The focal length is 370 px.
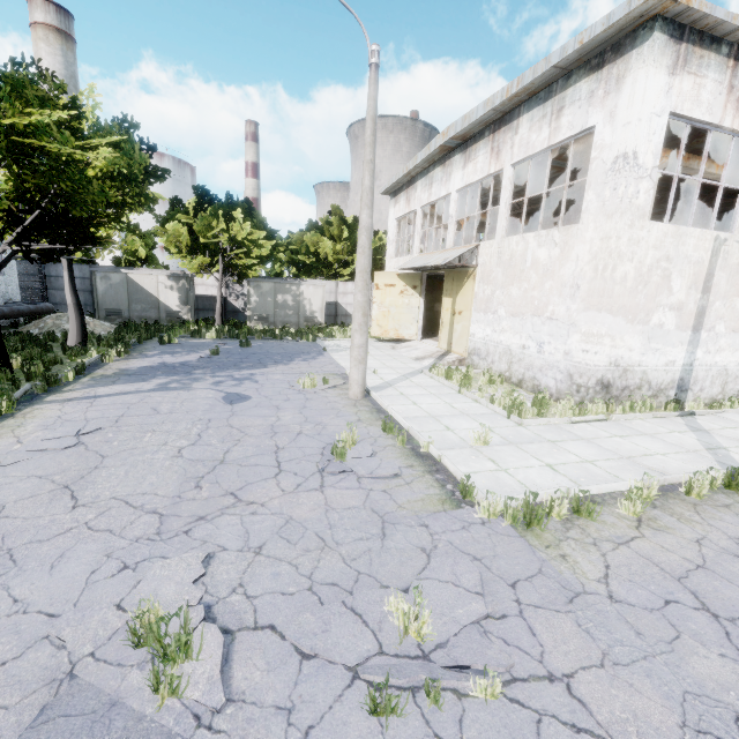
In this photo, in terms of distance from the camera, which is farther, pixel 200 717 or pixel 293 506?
pixel 293 506

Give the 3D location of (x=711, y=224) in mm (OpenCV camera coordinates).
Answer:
(10084, -4268, 10883)

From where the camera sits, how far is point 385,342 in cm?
2327

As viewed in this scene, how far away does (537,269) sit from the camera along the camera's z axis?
12477mm

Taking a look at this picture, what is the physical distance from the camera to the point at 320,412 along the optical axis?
9.39 metres

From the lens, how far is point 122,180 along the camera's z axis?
1159 centimetres

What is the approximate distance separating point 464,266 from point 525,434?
10098 millimetres

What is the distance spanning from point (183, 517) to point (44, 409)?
6218 millimetres

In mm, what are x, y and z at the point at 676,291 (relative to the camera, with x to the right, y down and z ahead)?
(8958, -2277, 10797)

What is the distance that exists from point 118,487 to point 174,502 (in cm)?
104

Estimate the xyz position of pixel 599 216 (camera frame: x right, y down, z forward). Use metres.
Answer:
(6.37, -4.23, 10.21)

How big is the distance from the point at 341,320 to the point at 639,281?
77.2ft

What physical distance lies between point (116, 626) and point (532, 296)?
1316 cm

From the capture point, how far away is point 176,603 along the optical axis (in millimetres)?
3607

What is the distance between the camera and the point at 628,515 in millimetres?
5609

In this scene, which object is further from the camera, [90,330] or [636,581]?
[90,330]

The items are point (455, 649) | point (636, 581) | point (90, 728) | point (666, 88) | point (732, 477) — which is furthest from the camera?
point (666, 88)

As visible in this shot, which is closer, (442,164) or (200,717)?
(200,717)

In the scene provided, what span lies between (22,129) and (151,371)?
7038 millimetres

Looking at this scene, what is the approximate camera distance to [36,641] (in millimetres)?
3160

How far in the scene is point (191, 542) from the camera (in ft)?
14.7

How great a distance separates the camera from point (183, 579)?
3.86 meters

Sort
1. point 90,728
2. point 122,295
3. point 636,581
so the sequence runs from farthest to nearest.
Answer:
point 122,295 → point 636,581 → point 90,728
